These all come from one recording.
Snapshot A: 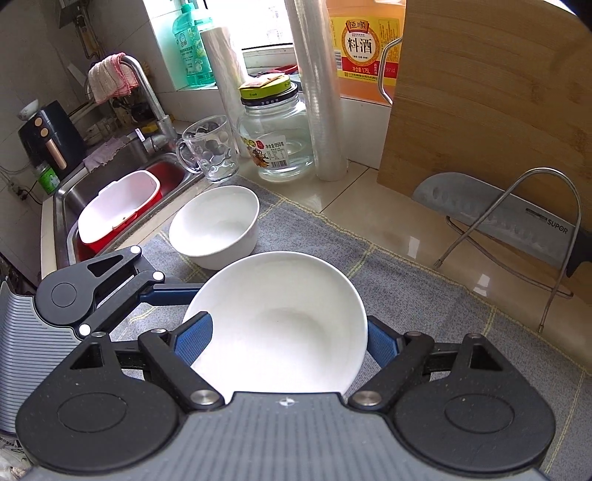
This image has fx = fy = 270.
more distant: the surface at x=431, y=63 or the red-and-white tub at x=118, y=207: red-and-white tub at x=118, y=207
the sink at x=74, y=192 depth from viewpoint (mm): 709
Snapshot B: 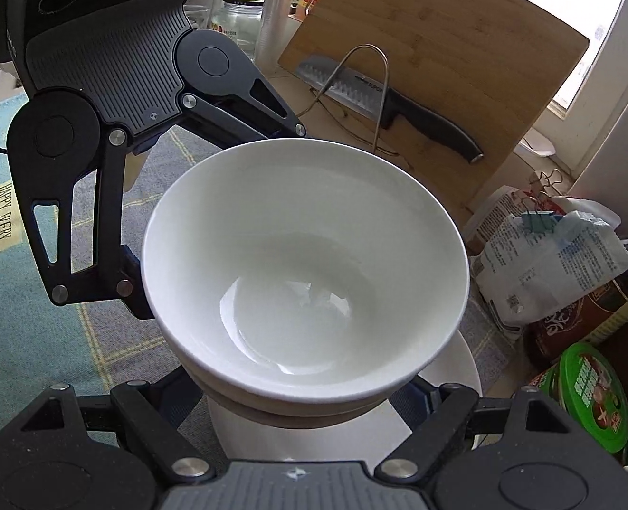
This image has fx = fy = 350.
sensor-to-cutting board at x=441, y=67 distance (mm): 335
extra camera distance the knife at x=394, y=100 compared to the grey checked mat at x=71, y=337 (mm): 149
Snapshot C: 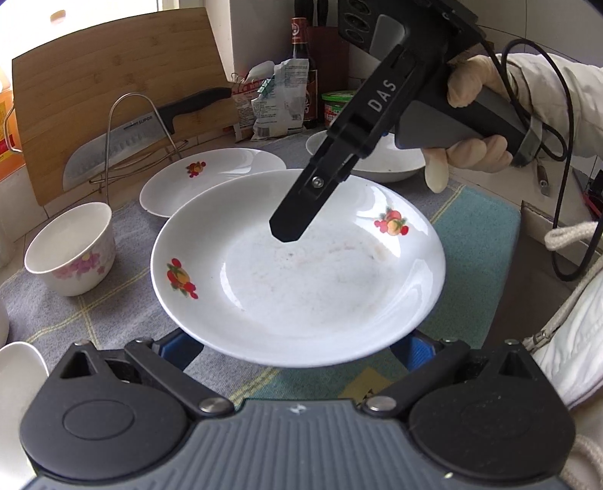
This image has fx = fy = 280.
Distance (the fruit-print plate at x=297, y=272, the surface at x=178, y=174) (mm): 272
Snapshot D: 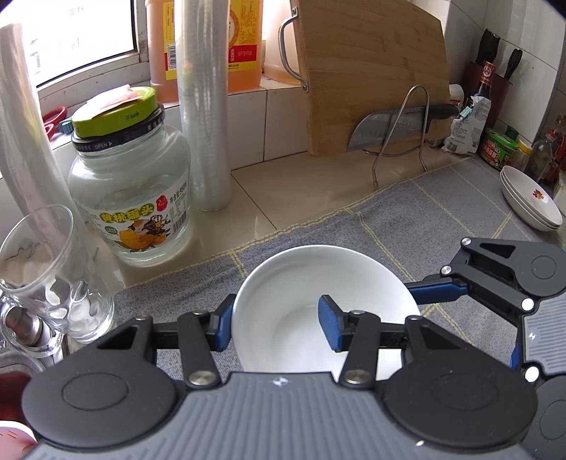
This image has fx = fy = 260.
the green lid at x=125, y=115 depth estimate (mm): 141
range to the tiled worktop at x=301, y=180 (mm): 341
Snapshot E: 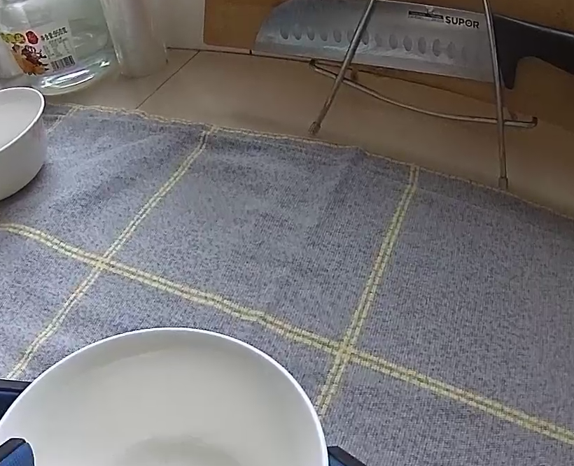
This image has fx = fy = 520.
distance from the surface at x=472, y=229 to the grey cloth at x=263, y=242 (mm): 132
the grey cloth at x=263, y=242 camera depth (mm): 306
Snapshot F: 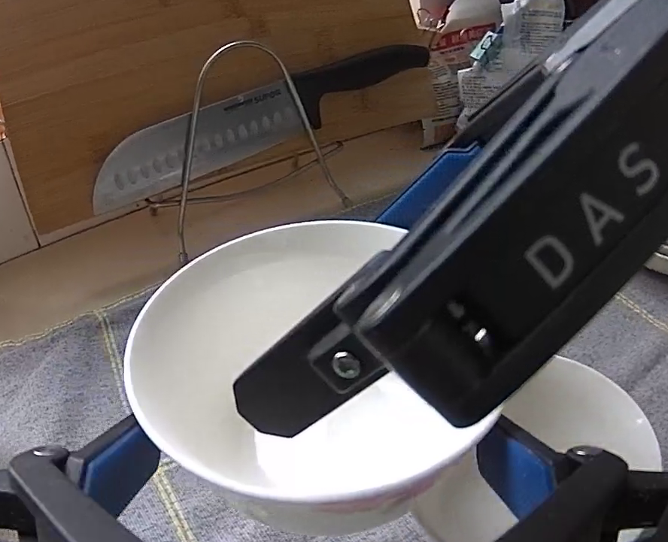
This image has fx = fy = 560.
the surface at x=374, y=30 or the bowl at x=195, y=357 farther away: surface at x=374, y=30
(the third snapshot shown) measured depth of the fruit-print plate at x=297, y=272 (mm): 179
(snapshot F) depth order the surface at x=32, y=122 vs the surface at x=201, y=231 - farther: surface at x=201, y=231
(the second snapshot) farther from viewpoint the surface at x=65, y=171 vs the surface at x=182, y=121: surface at x=182, y=121
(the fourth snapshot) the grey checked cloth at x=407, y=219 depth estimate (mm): 299
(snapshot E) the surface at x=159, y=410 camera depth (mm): 158
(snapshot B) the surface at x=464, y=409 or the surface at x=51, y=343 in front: surface at x=464, y=409
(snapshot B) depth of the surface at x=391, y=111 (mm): 367
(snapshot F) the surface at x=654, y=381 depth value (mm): 280
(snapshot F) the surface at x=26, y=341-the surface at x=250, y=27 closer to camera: surface at x=26, y=341
